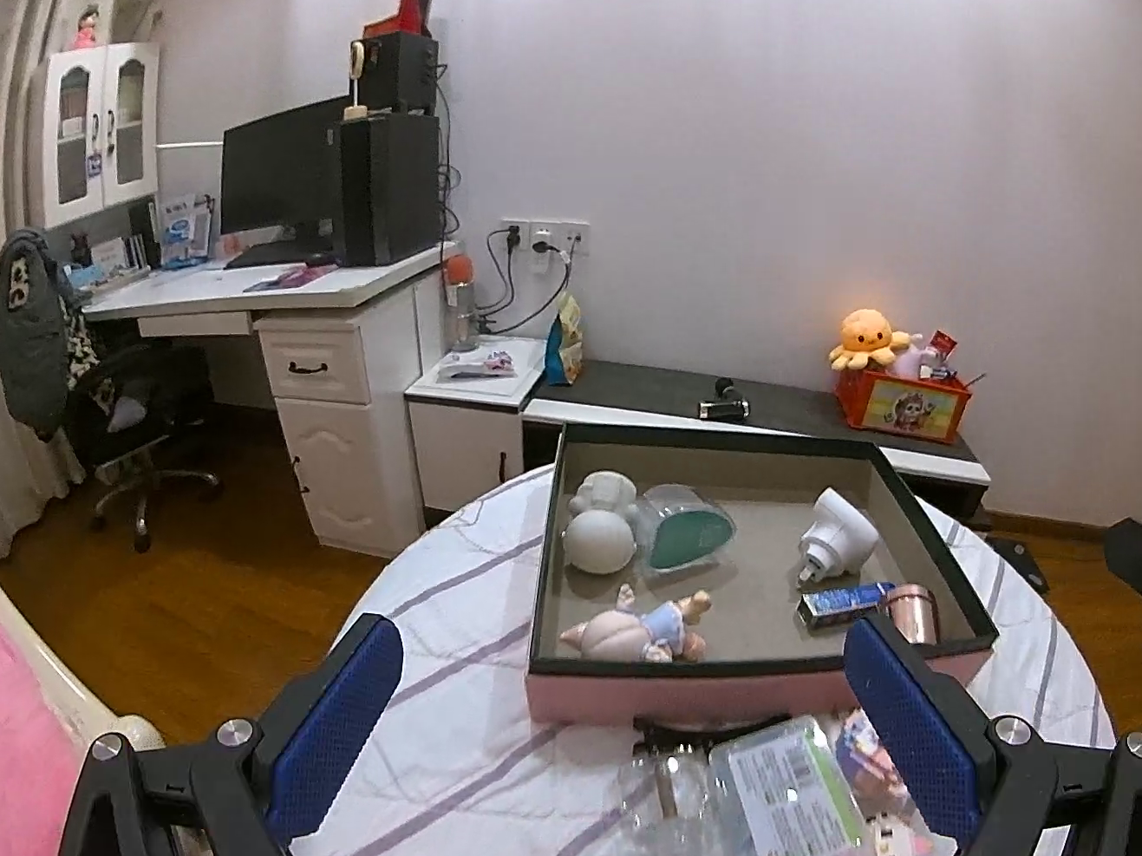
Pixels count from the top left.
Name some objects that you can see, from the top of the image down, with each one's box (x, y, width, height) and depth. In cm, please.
- black computer monitor: [220, 96, 129, 171]; 112.9 cm
- orange octopus plush: [829, 309, 82, 62]; 117.8 cm
- pink black box: [526, 425, 471, 300]; 24.4 cm
- clear plastic box: [634, 483, 102, 93]; 35.2 cm
- white round figurine: [563, 510, 73, 65]; 34.7 cm
- blue small box: [797, 582, 98, 49]; 32.5 cm
- baby doll figurine: [559, 584, 153, 79]; 29.3 cm
- rose gold cylinder: [884, 584, 57, 60]; 29.1 cm

